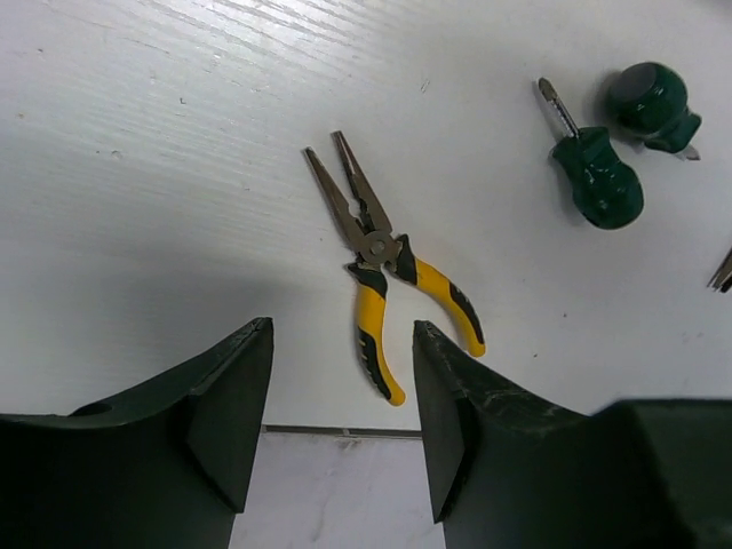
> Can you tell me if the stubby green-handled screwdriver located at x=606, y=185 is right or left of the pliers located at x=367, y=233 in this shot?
right
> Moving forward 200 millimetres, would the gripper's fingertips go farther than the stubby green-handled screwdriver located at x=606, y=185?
yes
